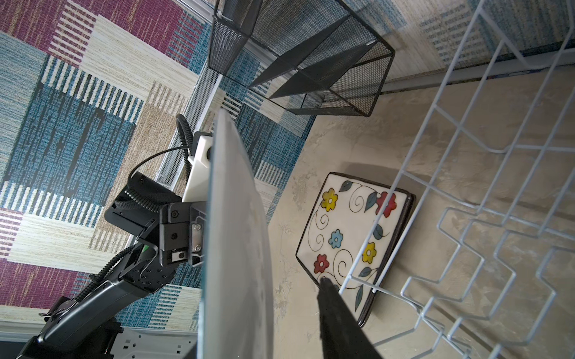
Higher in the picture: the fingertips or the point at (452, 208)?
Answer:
the point at (452, 208)
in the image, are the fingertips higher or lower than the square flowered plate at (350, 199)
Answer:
lower
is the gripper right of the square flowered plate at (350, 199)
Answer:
no
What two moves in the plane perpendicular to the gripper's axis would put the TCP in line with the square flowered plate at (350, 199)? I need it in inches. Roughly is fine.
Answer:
right by 5 in, then down by 5 in
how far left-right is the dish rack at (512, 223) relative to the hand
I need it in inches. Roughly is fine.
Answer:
right by 11 in
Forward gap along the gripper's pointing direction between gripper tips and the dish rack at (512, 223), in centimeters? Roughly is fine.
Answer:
13 cm
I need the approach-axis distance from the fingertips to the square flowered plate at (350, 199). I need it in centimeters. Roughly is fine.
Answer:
29 cm
